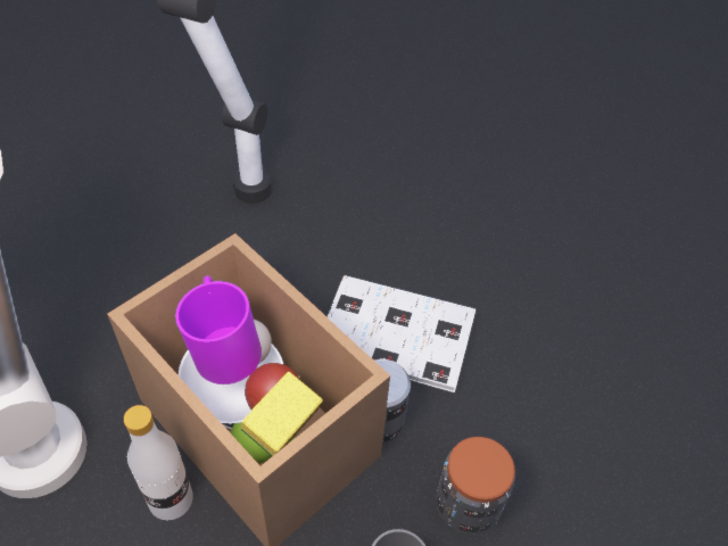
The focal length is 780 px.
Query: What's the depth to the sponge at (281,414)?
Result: I'd say 92.1 centimetres.
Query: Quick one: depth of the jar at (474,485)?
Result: I'd say 94.7 centimetres.
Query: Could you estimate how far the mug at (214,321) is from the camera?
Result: Roughly 101.5 centimetres from the viewpoint.
